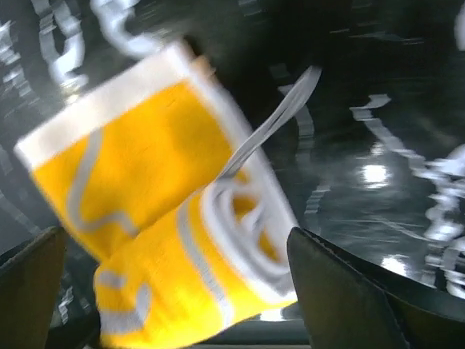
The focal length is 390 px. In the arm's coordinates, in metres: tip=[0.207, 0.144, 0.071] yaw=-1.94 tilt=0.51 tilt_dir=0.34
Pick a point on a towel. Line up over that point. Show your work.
Towel: at (150, 168)
Where the gripper would land: (195, 206)
Gap right in the image ≈ -0.032 m
Gap up in the image ≈ 0.003 m
Image right, in the arm's axes = (cos(yaw), sin(yaw)) = (cos(-1.94), sin(-1.94)) = (-0.361, -0.933)
Image up, in the arm's axes = (-sin(yaw), cos(yaw)) = (0.933, -0.361)
Move = gap right · image right + gap up · image up = -0.032 · (-0.361, -0.933) + 0.003 · (0.933, -0.361) = (0.014, 0.029) m
Target = tip + move = (0.207, 0.144) + (0.014, 0.029) = (0.221, 0.173) m
Distance to move = √(0.014² + 0.029²) = 0.032 m
Already lined up (within 0.02 m)? 0.032 ≥ 0.02, so no
